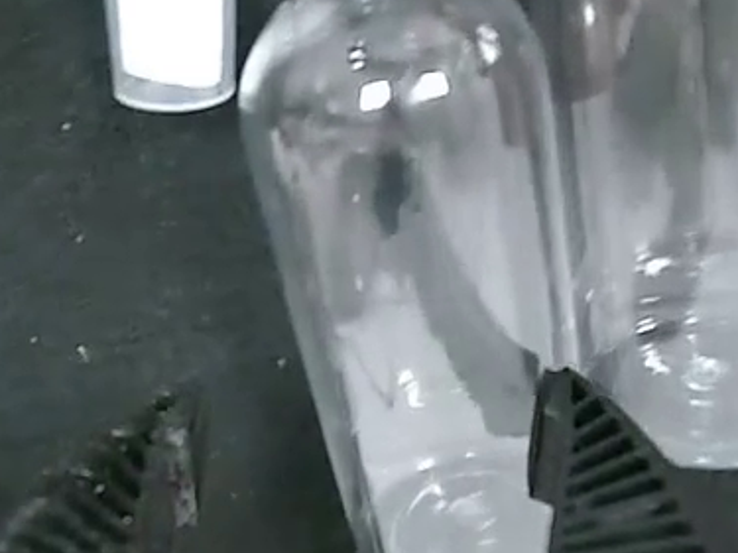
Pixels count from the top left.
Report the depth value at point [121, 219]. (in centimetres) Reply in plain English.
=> Maybe 14.6 cm.
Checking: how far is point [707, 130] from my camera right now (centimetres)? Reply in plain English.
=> Roughly 12.5 cm.
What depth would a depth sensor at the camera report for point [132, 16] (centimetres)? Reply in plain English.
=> Its depth is about 12.0 cm.
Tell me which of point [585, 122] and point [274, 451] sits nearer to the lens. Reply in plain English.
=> Going with point [585, 122].
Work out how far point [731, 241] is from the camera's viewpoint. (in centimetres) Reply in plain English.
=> Roughly 13.0 cm.
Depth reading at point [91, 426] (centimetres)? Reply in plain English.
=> Its depth is about 16.2 cm.
